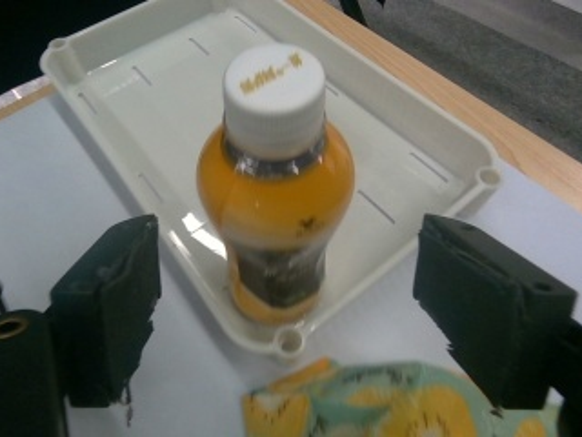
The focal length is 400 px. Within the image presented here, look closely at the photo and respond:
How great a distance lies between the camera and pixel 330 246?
0.271 meters

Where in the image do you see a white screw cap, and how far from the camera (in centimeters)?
(275, 99), 11.3 centimeters

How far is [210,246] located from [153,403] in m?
0.103

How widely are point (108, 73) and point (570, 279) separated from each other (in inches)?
15.63

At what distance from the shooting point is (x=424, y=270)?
0.095 m

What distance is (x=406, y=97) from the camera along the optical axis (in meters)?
0.299

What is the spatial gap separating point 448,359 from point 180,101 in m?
0.282

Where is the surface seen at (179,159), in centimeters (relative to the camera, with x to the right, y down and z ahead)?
(-8.9, -4.7, 30.7)

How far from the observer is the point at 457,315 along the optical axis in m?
0.084

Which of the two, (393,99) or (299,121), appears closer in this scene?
(299,121)

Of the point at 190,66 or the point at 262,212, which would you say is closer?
the point at 262,212

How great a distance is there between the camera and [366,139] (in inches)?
12.54

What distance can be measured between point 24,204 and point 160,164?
0.355 ft

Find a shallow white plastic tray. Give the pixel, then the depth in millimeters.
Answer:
(142, 117), 328 millimeters

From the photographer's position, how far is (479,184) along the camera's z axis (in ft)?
0.832

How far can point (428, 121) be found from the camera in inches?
11.61

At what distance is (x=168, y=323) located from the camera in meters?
0.244

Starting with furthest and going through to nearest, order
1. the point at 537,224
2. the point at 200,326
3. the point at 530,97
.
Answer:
the point at 530,97
the point at 537,224
the point at 200,326

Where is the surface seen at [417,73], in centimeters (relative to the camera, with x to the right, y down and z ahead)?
(11.9, -13.8, 38.8)
